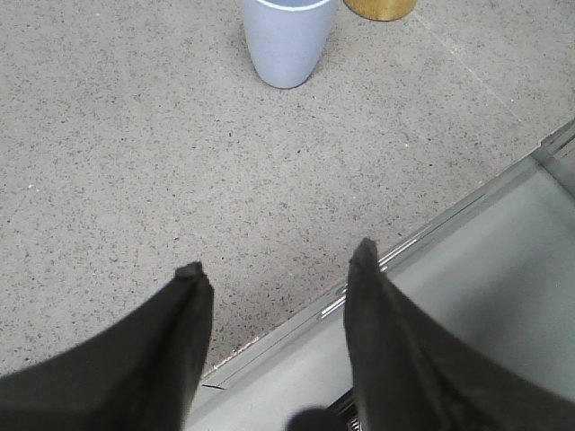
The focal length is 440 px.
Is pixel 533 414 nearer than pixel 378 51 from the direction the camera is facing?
Yes

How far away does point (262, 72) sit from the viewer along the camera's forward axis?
15.39 inches

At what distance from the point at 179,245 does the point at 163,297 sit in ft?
0.832

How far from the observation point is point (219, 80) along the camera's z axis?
0.409m

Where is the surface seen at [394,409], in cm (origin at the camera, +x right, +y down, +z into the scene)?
(2.0, 4.1, 8.5)

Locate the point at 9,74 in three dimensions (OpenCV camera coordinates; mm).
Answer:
(-251, -109, 399)

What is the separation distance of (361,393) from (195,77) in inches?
14.06

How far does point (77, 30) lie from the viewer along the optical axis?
16.70 inches

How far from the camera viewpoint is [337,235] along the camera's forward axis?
0.353 metres

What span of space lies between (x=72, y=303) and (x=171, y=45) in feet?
0.816

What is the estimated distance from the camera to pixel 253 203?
14.19 inches

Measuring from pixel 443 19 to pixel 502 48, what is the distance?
0.215 ft

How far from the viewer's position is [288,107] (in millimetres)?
401

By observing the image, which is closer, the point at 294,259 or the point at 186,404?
the point at 186,404

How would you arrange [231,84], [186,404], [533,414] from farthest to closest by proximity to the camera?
1. [231,84]
2. [186,404]
3. [533,414]

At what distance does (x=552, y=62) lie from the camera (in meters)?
0.441

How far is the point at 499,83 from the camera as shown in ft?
1.398

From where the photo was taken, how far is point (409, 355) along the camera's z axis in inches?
3.19

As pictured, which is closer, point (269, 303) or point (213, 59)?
point (269, 303)

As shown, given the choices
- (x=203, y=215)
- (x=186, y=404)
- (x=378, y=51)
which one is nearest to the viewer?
(x=186, y=404)

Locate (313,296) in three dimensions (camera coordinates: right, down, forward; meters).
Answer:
(0.019, 0.076, 0.332)

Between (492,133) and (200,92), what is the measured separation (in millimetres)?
267

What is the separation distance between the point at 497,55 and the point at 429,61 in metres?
0.071
